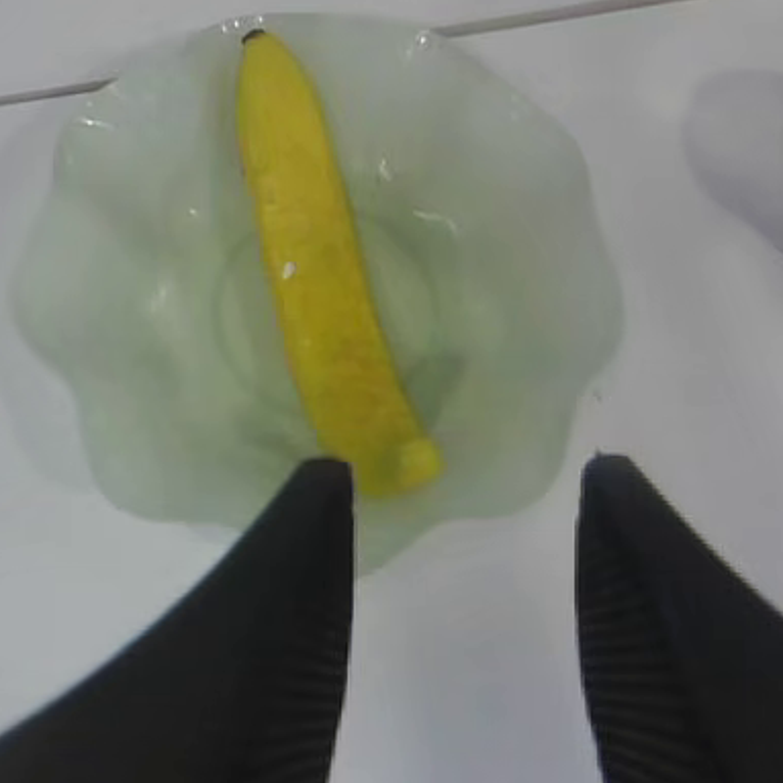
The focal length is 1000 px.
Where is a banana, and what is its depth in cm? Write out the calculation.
Location: (340, 364)
Opposite edges: (271, 281), (360, 251)
Size in pixels = sqrt((360 - 271)^2 + (281 - 251)^2) = 94 px
Actual size ≈ 3.6 cm
Distance from the camera = focal length * actual size / size in pixels = 1000 * 3.6 / 94 = 38.3 cm
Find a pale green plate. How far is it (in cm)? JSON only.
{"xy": [142, 297], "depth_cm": 39.6}
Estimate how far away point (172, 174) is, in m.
0.405
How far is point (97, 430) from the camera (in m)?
0.340
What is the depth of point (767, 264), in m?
0.463
